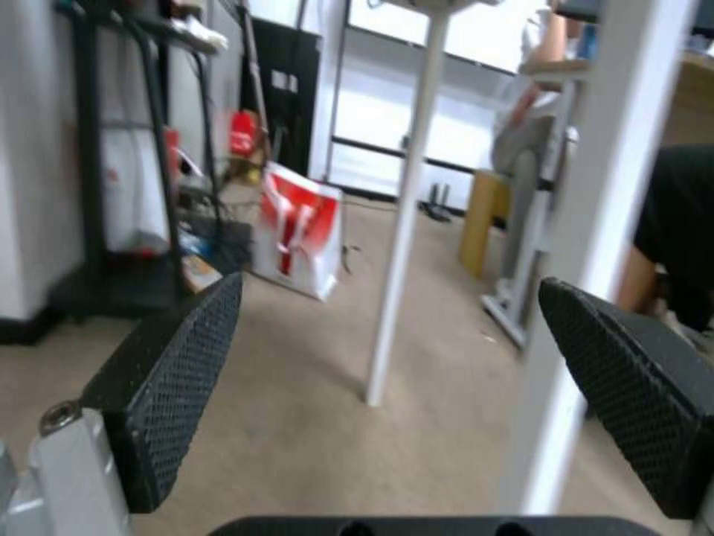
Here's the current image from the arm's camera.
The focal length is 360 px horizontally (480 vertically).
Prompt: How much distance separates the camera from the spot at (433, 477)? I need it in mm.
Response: 746 mm.

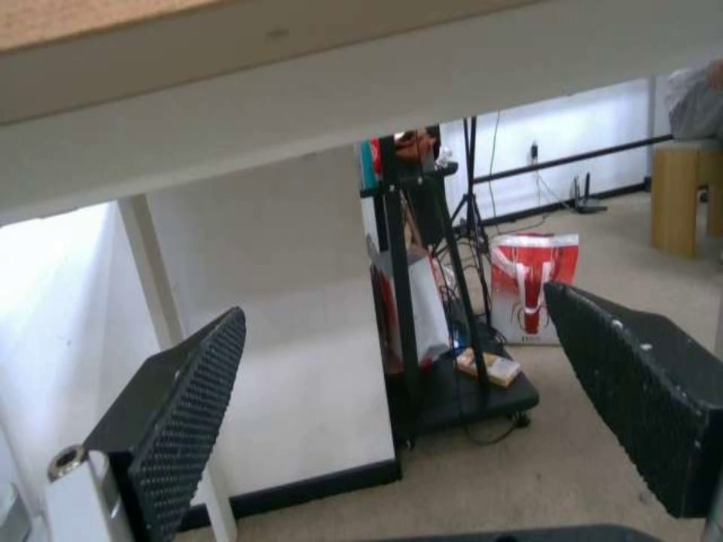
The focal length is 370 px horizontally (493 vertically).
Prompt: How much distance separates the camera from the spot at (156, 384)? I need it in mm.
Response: 87 mm.

